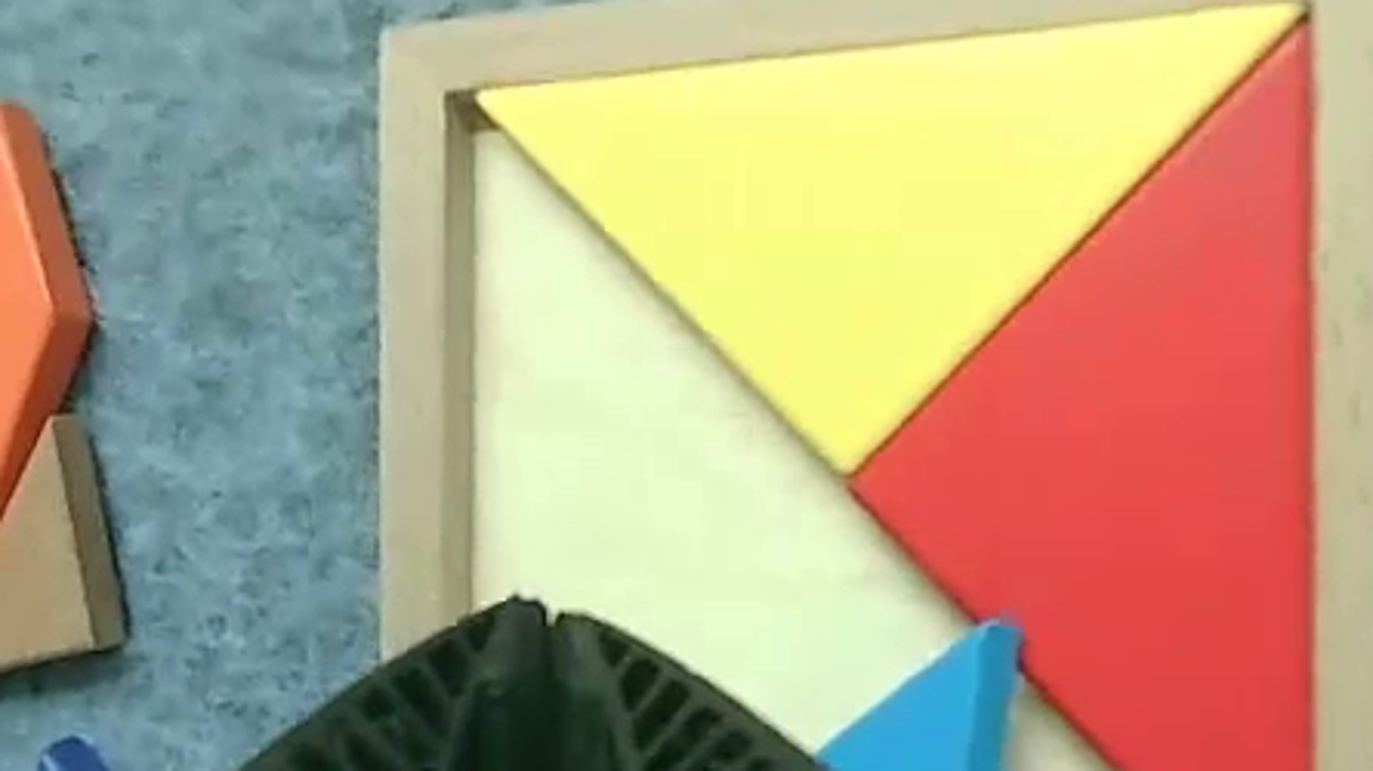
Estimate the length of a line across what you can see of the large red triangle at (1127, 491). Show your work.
True span ~ 4.8 cm
Opposite edges: (856, 491), (1309, 491)
Span in pixels = 1309 - 856 = 453 px
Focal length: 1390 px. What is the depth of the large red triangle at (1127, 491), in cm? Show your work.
Depth = focal length * true span / span in pixels = 1390 * 4.8 / 453 = 14.7 cm
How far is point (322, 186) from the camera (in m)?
0.199
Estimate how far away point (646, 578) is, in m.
0.179
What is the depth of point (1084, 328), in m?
0.154
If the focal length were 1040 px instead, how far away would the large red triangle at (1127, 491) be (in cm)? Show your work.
Depth = focal length * true span / span in pixels = 1040 * 4.8 / 453 = 11.0 cm
